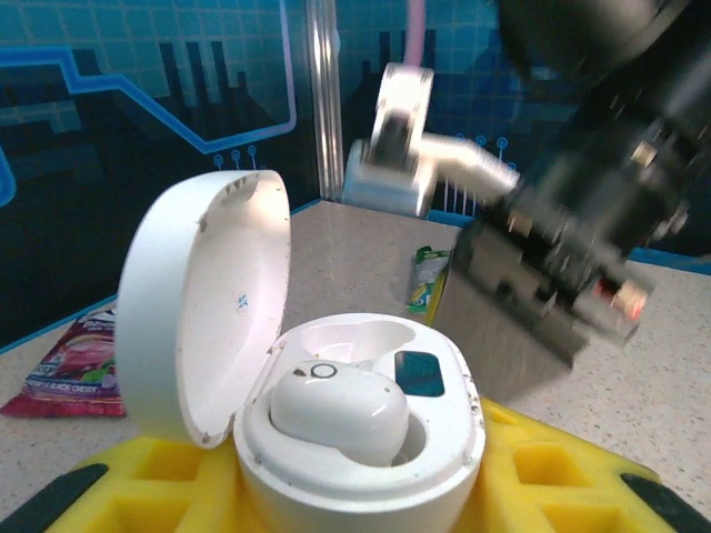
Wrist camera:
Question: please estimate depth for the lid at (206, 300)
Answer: 2.6 in

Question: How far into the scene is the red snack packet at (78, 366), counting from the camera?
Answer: 15.1 in

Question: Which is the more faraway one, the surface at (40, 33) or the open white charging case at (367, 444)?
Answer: The surface at (40, 33)

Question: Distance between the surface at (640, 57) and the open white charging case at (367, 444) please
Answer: 7.4 in

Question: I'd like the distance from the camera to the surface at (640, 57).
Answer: 6.6 in

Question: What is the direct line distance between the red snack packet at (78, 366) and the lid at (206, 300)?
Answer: 15.7 in

